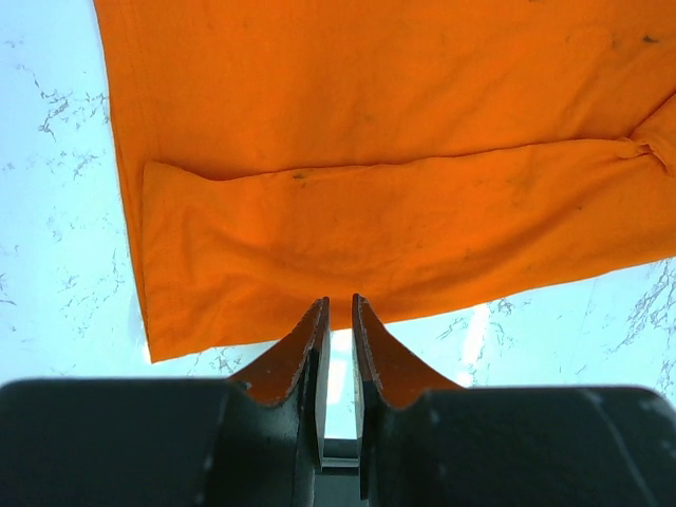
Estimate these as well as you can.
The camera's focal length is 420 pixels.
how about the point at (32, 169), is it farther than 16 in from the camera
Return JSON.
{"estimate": false}
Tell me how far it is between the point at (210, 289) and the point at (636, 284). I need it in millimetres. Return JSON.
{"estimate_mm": 367}
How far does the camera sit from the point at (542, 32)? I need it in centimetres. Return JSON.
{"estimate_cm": 30.3}
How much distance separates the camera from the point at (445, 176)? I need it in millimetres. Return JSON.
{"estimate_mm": 304}
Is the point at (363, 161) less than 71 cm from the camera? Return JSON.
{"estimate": true}
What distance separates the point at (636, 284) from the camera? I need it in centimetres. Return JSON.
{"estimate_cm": 37.2}
